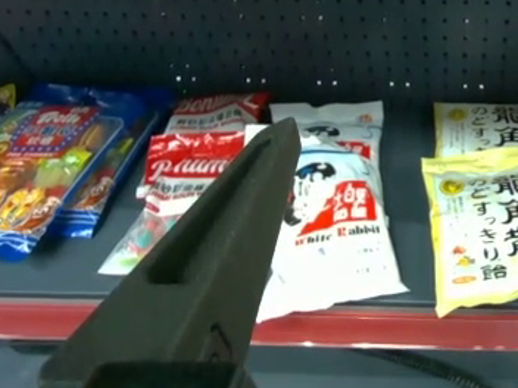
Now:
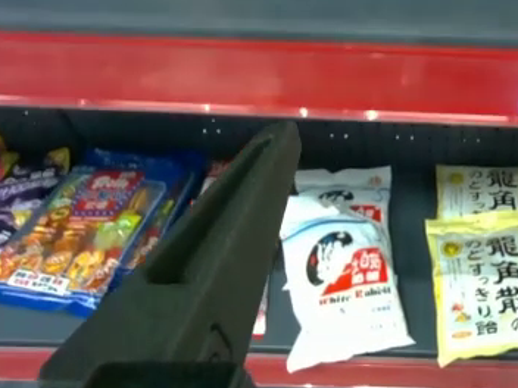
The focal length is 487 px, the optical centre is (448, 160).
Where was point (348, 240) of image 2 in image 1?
[330, 172]
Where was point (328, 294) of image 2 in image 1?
[306, 234]
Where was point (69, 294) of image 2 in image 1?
[0, 236]
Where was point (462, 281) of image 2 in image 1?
[465, 221]
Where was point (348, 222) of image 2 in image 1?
[330, 153]
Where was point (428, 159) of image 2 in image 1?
[426, 95]
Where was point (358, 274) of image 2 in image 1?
[341, 209]
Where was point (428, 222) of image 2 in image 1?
[425, 161]
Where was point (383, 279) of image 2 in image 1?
[371, 217]
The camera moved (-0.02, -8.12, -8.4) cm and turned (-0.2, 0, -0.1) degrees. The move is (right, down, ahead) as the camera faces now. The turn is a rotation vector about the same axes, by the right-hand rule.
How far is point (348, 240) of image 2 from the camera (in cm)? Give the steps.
Match in image 1: (330, 172)
Lens distortion: small
Corrected for the turn = (330, 172) rotated by (0.2, 0, 0.1) degrees = (330, 170)
Parallax in y = 170 - 240 = -70 px
Pixels from centre = 170 - 160 = 10 px
Depth = (focal length · move down - pixels from centre · move ahead) / parallax = (487 · (-8.12) - 10 · (-8.4)) / (-70) = (-3954.44 - (-84)) / (-70) = -3870.44 / (-70) = 55.3 cm
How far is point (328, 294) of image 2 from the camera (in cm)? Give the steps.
Match in image 1: (306, 234)
Lens distortion: small
Corrected for the turn = (306, 234) rotated by (0.2, 0, 0.1) degrees = (306, 232)
Parallax in y = 232 - 294 = -62 px
Pixels from centre = 232 - 160 = 72 px
Depth = (focal length · move down - pixels from centre · move ahead) / parallax = (487 · (-8.12) - 72 · (-8.4)) / (-62) = (-3954.44 - (-604.8)) / (-62) = -3349.64 / (-62) = 54.0 cm
